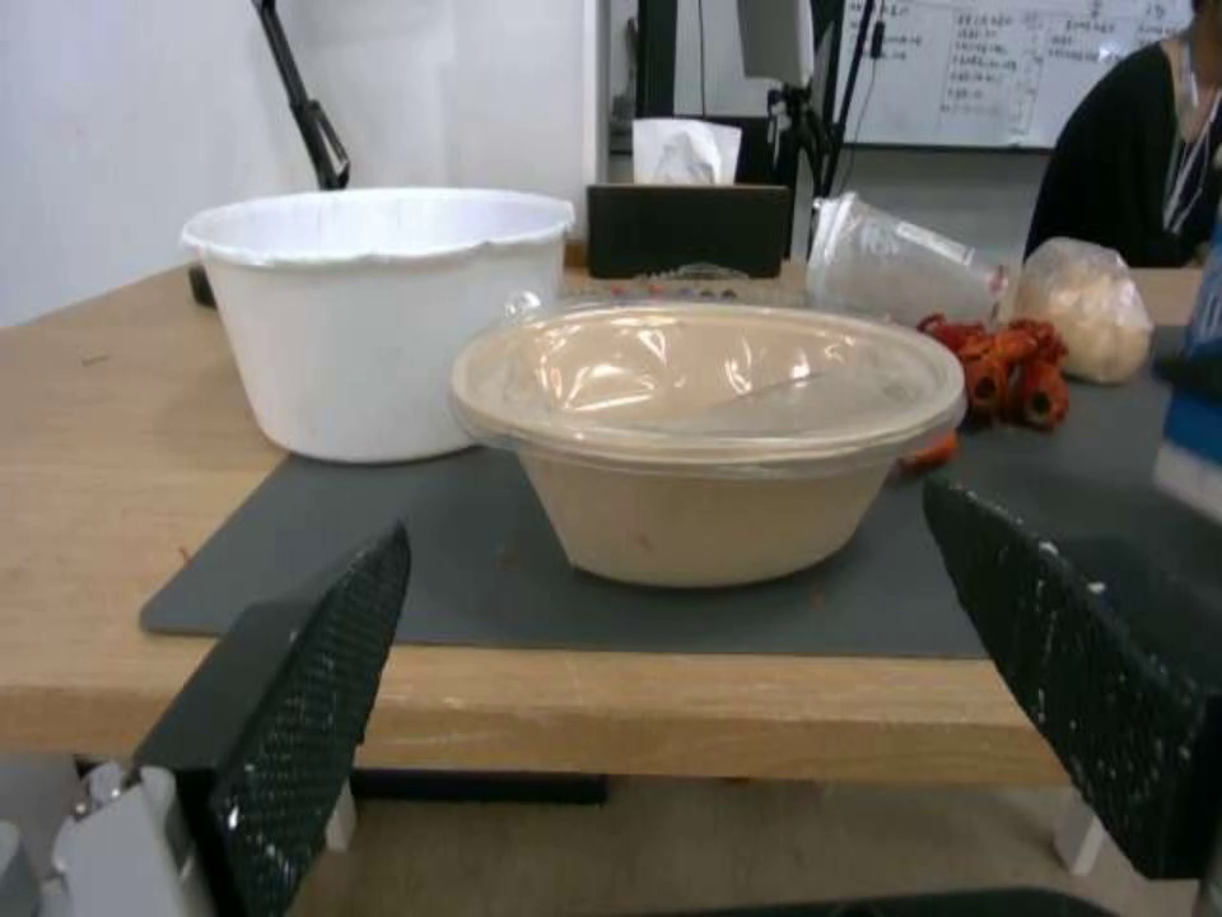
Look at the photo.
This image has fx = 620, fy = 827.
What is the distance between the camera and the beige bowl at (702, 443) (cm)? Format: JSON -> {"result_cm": 18.9}
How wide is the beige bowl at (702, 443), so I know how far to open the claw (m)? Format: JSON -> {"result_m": 0.144}
